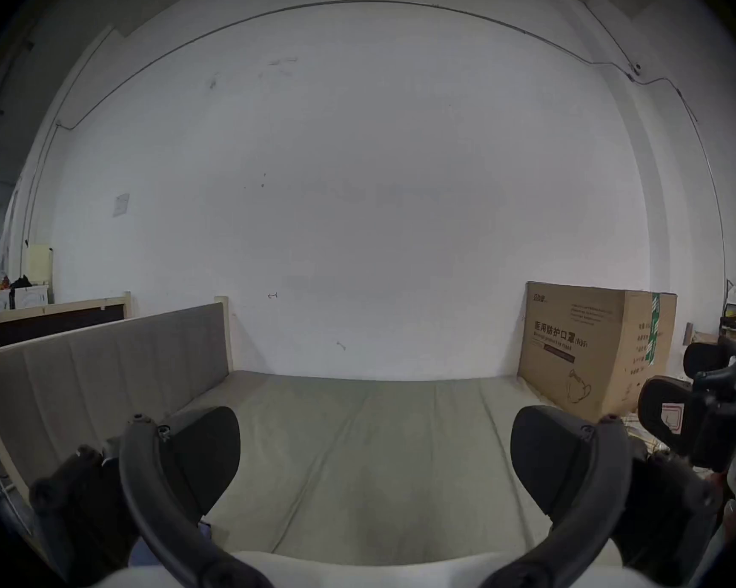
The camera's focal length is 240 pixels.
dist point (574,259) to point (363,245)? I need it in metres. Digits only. 1.169
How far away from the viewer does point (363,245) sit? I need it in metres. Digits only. 1.063
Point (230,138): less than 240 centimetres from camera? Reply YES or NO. YES
